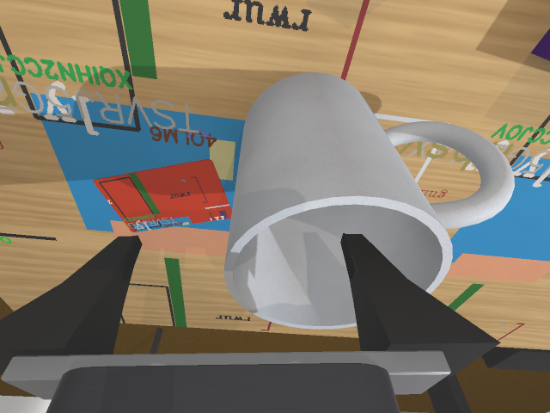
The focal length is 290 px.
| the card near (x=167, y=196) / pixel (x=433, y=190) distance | 190 millimetres |
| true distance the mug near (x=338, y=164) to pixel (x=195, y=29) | 104 millimetres |
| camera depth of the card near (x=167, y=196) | 205 millimetres |
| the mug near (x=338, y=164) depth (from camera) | 88 millimetres |
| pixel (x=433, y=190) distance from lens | 206 millimetres |
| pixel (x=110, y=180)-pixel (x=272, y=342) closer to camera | pixel (x=110, y=180) |
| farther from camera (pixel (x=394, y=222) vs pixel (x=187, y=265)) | pixel (x=187, y=265) |
